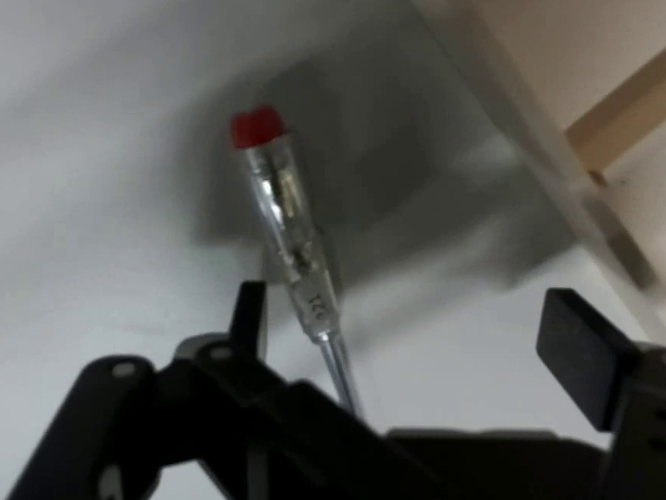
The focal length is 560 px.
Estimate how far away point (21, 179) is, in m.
0.164
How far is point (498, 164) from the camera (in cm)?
17.6
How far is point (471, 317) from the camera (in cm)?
19.4
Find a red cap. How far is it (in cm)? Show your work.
Pixel: (257, 127)
Edge pixels: (231, 136), (280, 118)
Size in pixels = sqrt((280 - 231)**2 + (136 - 118)**2) = 52 px
Actual size ~ 1.5 cm
Distance from the camera = focal length * actual size / size in pixels = 560 * 1.5 / 52 = 16.2 cm
